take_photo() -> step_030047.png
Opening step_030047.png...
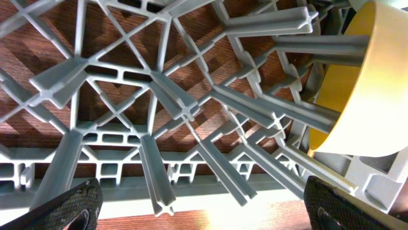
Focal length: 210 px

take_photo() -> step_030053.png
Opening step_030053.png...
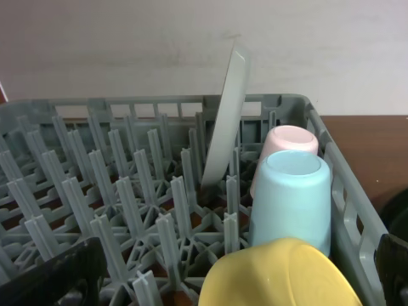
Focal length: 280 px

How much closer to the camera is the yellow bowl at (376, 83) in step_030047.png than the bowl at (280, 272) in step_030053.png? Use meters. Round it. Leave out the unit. 0.03
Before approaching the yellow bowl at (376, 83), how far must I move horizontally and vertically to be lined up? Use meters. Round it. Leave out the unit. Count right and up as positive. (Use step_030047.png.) [0.10, 0.04]
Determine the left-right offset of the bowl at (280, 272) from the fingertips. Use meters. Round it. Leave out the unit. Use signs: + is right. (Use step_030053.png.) 0.02
